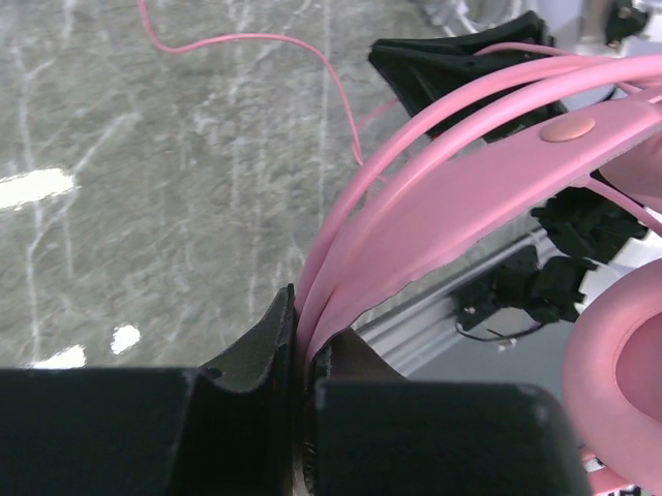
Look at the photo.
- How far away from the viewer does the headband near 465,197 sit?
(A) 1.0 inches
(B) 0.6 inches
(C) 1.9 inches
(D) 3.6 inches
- D
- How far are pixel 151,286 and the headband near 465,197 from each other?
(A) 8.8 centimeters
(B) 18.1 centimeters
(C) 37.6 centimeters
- C
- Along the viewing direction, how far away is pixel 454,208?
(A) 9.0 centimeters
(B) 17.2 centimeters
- A
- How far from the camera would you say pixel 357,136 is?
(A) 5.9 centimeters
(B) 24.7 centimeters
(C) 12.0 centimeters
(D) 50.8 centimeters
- D
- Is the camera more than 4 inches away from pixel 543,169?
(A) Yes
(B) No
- B
